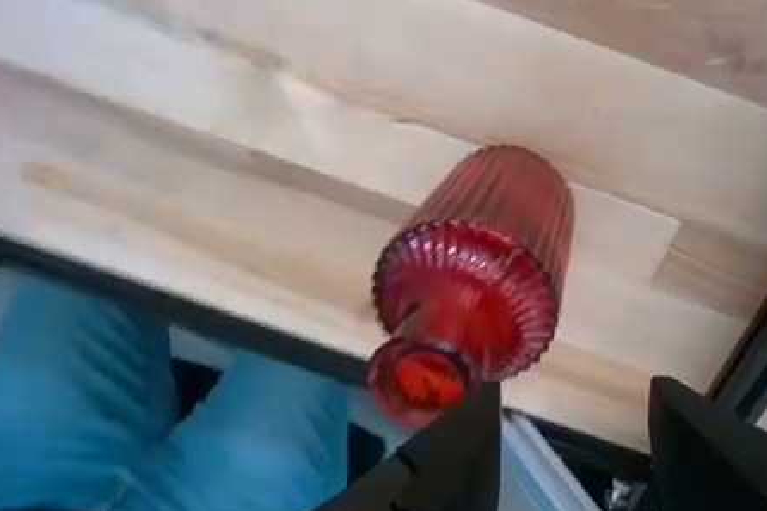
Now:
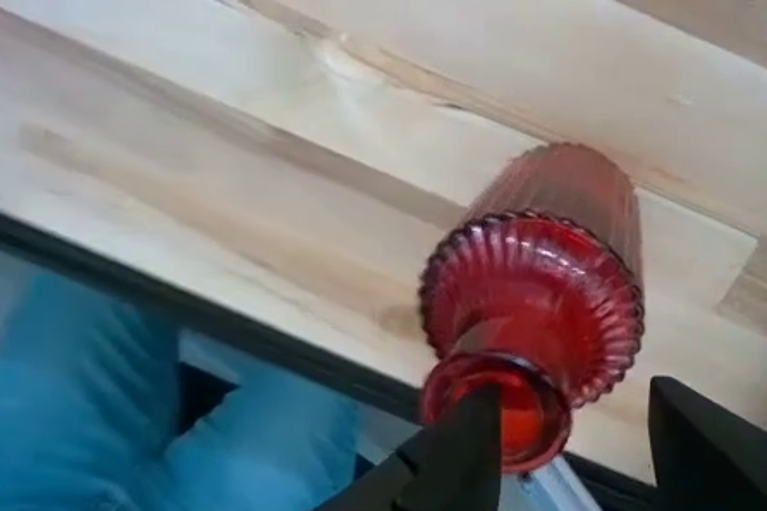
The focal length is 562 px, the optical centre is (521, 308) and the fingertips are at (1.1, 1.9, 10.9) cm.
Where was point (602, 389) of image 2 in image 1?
[525, 361]
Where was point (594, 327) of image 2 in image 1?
[510, 312]
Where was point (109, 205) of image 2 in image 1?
[109, 228]
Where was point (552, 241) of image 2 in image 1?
[472, 244]
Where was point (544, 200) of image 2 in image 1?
[469, 206]
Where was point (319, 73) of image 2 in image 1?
[281, 99]
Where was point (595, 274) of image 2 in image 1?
[508, 269]
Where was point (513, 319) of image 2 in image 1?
[440, 310]
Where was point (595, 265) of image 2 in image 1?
[508, 262]
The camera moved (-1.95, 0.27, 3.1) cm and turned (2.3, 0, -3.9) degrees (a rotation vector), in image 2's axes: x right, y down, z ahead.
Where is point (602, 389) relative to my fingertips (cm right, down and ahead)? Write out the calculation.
In image 1: (525, 361)
Lens distortion: small
With the camera's turn undone = (525, 361) rotated by (-2.3, 0, 3.9) degrees = (521, 384)
Disparity in x = 521 - 602 = -81 px
Pixels from centre = 521 - 521 = 0 px
Depth = (focal length × move right - pixels from centre × move ahead) / disparity = (562 × (-1.95) - 0 × 3.1) / (-81) = (-1095.9 - 0) / (-81) = -1095.9 / (-81) = 13.5 cm
Right of the camera = (x - centre x) × depth / focal length = (602 - 521) × 13.5 / 562 = 1.9 cm
Down from the camera = (y - centre y) × depth / focal length = (389 - 308) × 13.5 / 562 = 1.9 cm
Offset = (right, down, depth) - fingertips = (1.9, 1.9, 13.5) - (1.1, 1.9, 10.9) = (0.8, 0.0, 2.6) cm
If I closed now, would that point be between the fingertips? no
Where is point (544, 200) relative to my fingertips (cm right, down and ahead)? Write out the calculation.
In image 1: (469, 206)
Lens distortion: small
With the camera's turn undone = (469, 206) rotated by (-2.3, 0, 3.9) degrees = (476, 226)
Disparity in x = 476 - 544 = -68 px
Pixels from centre = 476 - 521 = -45 px
Depth = (focal length × move right - pixels from centre × move ahead) / disparity = (562 × (-1.95) - (-45) × 3.1) / (-68) = (-1095.9 - (-139.5)) / (-68) = -956.4 / (-68) = 14.1 cm
Right of the camera = (x - centre x) × depth / focal length = (544 - 521) × 14.1 / 562 = 0.6 cm
Down from the camera = (y - centre y) × depth / focal length = (200 - 308) × 14.1 / 562 = -2.7 cm
Offset = (right, down, depth) - fingertips = (0.6, -2.7, 14.1) - (1.1, 1.9, 10.9) = (-0.5, -4.6, 3.2) cm
If I closed now, would that point be between the fingertips? no
